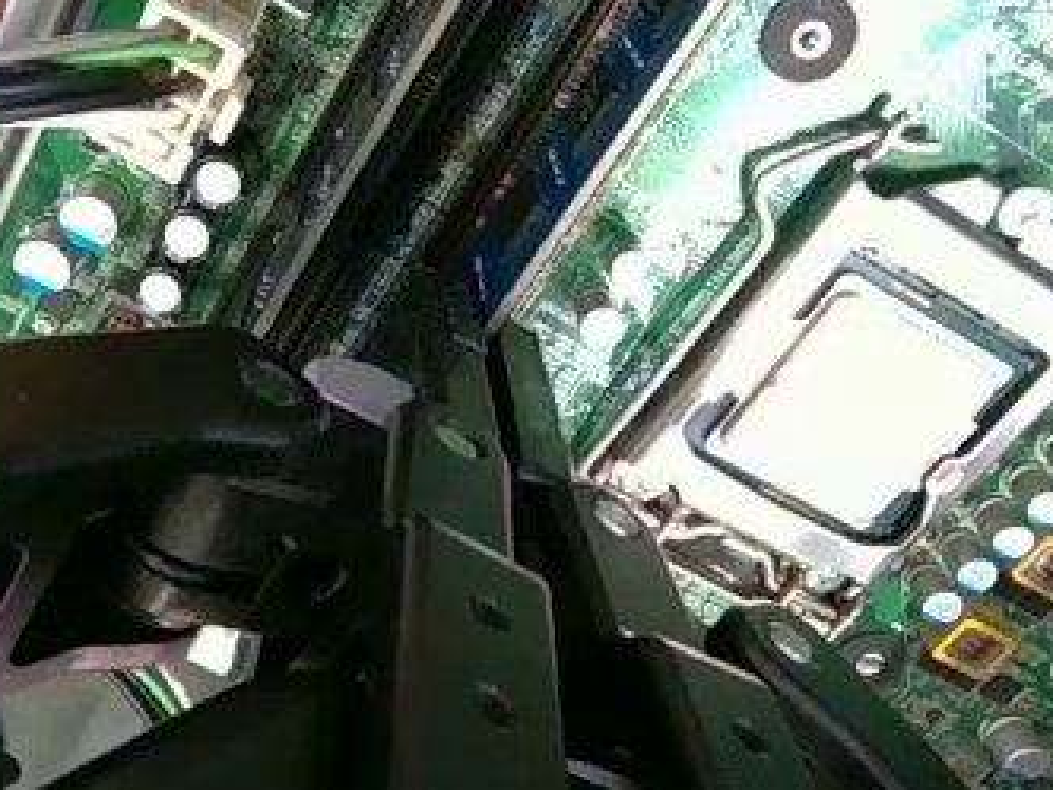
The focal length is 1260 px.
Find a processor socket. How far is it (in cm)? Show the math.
Location: (892, 344)
Edge pixels: (739, 533), (987, 232)
Apparent size = √((987 - 739)² + (533 - 232)²) = 390 px
Physical size ≈ 5.5 cm
Distance from the camera = focal length × physical size / apparent size = 1260 × 5.5 / 390 = 17.8 cm
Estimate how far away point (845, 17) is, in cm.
15.5
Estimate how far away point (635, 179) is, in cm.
16.8
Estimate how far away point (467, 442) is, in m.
0.126
